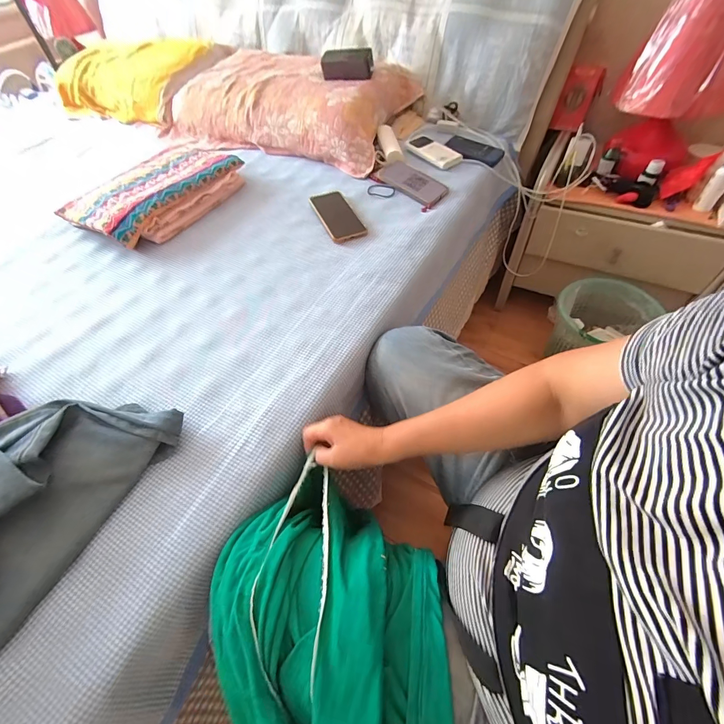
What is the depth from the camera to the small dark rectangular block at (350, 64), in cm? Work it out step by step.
Edge pixels: (320, 66), (373, 63)
Actual span parallel to the image plane ≈ 13.8 cm
Span in the image = √((373 - 320)² + (66 - 63)²) = 53 px
Focal length ≈ 350 px
Distance = focal length × actual span / span in the image = 350 × 13.8 / 53 = 91.1 cm
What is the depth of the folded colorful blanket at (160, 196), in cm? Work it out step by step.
Edge pixels: (55, 213), (243, 163)
Actual span parallel to the image plane ≈ 45.6 cm
Span in the image = √((243 - 55)² + (213 - 163)²) = 195 px
Distance = focal length × actual span / span in the image = 350 × 45.6 / 195 = 81.8 cm
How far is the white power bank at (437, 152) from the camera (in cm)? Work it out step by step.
Edge pixels: (409, 139), (456, 165)
Actual span parallel to the image plane ≈ 13.6 cm
Span in the image = √((456 - 409)² + (165 - 139)²) = 54 px
Distance = focal length × actual span / span in the image = 350 × 13.6 / 54 = 88.1 cm
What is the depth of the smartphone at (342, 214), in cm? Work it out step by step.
Edge pixels: (322, 193), (352, 239)
Actual span parallel to the image plane ≈ 11.9 cm
Span in the image = √((352 - 322)² + (239 - 193)²) = 55 px
Distance = focal length × actual span / span in the image = 350 × 11.9 / 55 = 75.7 cm
